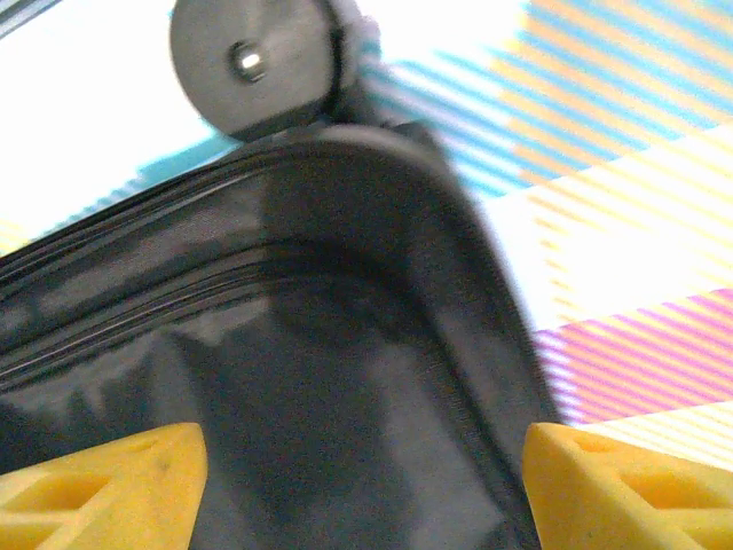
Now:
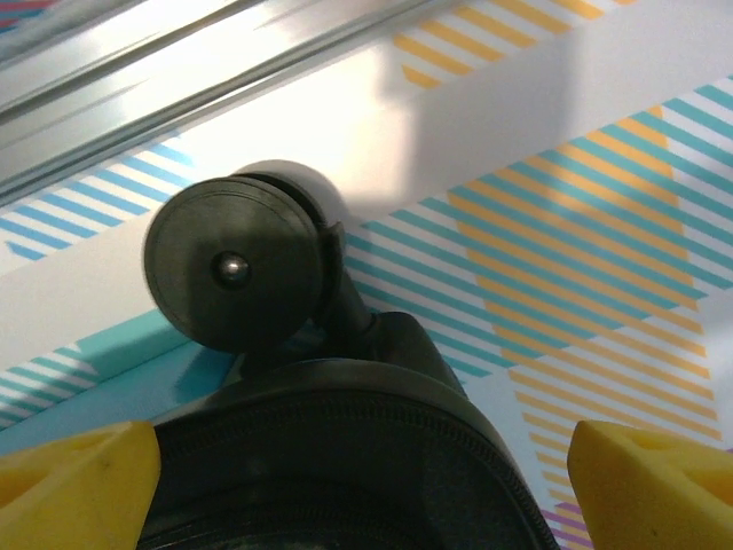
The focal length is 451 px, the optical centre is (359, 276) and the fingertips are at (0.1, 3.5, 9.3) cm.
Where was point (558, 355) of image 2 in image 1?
[577, 178]
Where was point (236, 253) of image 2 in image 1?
[251, 45]
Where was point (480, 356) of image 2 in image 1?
[498, 175]
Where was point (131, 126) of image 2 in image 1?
out of view
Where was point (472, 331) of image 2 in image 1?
[492, 149]
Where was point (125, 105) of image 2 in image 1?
out of view
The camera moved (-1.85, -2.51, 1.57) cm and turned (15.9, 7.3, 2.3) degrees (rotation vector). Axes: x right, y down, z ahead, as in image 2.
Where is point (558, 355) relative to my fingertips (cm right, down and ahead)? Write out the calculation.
Same point in image 1: (577, 178)
Lens distortion: small
Without the rotation = (577, 178) rotated by (-15.9, -7.3, -2.3) degrees = (504, 300)
Shift in y = 300 − 355 = -55 px
Pixels from centre = 300 − 276 = 24 px
Depth = (focal length × move down − pixels from centre × move ahead) ÷ shift = (451 × (-2.51) − 24 × 1.57) ÷ (-55) = (-1132.01 − 37.68) ÷ (-55) = -1169.69 ÷ (-55) = 21.3 cm
Right of the camera = (x − centre x) × depth ÷ focal length = (558 − 359) × 21.3 ÷ 451 = 9.4 cm
Down from the camera = (y − centre y) × depth ÷ focal length = (355 − 276) × 21.3 ÷ 451 = 3.7 cm
From the fingertips = (right, down, depth) − fingertips = (9.4, 3.7, 21.3) − (0.1, 3.5, 9.3) = (9.3, 0.2, 12.0) cm
If I closed now, would that point be between the fingertips? no
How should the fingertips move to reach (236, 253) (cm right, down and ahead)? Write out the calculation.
Same point in image 1: (251, 45)
Lens distortion: small
Without the rotation = (251, 45) rotated by (-15.9, -7.3, -2.3) degrees = (195, 186)
Shift in y = 186 − 253 = -67 px
Pixels from centre = 186 − 276 = -90 px
Depth = (focal length × move down − pixels from centre × move ahead) ÷ shift = (451 × (-2.51) − (-90) × 1.57) ÷ (-67) = (-1132.01 − (-141.3)) ÷ (-67) = -990.71 ÷ (-67) = 14.8 cm
Right of the camera = (x − centre x) × depth ÷ focal length = (236 − 359) × 14.8 ÷ 451 = -4.0 cm
Down from the camera = (y − centre y) × depth ÷ focal length = (253 − 276) × 14.8 ÷ 451 = -0.8 cm
From the fingertips = (right, down, depth) − fingertips = (-4.0, -0.8, 14.8) − (0.1, 3.5, 9.3) = (-4.1, -4.3, 5.5) cm
If I closed now, would that point be between the fingertips? no
